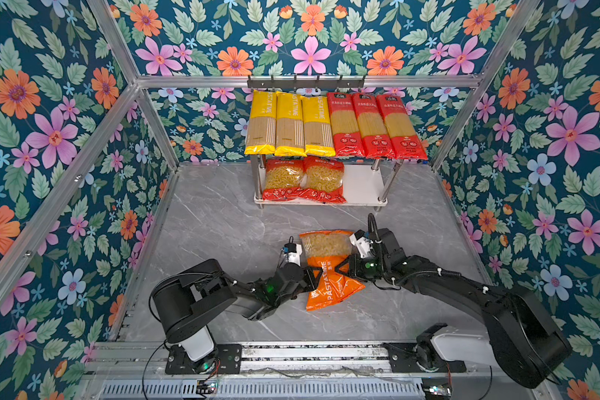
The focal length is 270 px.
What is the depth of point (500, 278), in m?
0.907
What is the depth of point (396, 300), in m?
0.859
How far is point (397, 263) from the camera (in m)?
0.693
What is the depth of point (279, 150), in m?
0.755
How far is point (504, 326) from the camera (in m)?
0.425
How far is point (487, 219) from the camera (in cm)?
96.3
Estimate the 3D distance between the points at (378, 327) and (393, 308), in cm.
7.5
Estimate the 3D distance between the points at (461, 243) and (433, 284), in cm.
51.4
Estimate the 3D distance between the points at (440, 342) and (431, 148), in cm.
82.9
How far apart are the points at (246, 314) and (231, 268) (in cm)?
34.1
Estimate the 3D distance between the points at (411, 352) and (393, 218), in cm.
45.3
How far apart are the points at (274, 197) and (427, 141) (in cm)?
70.9
